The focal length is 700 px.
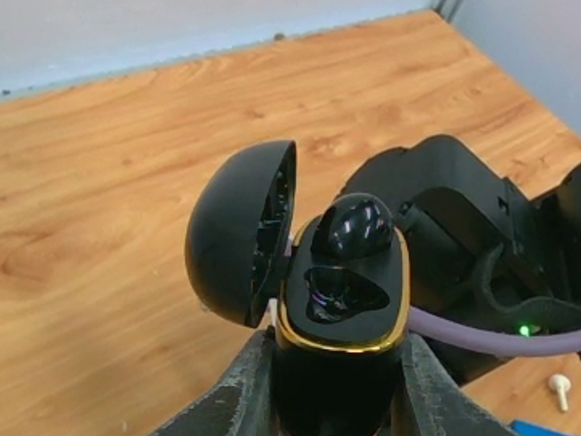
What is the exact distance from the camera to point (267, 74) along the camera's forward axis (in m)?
0.740

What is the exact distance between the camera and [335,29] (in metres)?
0.850

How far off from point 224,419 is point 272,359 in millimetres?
32

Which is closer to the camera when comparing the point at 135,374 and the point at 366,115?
the point at 135,374

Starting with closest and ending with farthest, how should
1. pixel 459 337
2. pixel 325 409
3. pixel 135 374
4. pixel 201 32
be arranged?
pixel 325 409 → pixel 459 337 → pixel 135 374 → pixel 201 32

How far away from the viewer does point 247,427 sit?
0.095 meters

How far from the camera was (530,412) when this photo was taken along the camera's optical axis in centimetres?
54.0

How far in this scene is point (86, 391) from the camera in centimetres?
44.5

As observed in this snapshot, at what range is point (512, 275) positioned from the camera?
297 millimetres

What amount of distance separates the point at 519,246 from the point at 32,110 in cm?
44.8

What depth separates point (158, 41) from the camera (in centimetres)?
69.8

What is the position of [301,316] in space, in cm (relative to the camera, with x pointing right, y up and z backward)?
(0.2, -1.6, -11.5)

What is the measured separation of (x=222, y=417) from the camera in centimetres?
9.7

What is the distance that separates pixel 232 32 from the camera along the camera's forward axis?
0.756m

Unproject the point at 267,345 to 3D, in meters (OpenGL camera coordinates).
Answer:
(-0.004, -0.025, -0.134)

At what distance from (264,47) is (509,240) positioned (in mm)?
537

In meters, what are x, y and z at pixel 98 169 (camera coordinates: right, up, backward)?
(-0.153, 0.038, -0.577)

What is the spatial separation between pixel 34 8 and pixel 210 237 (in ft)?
1.758

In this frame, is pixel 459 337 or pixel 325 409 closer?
pixel 325 409

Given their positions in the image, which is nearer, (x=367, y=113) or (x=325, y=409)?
(x=325, y=409)

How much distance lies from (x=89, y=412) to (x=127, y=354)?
49mm

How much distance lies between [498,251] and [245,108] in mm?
437

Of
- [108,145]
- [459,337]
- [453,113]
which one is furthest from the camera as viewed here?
[453,113]
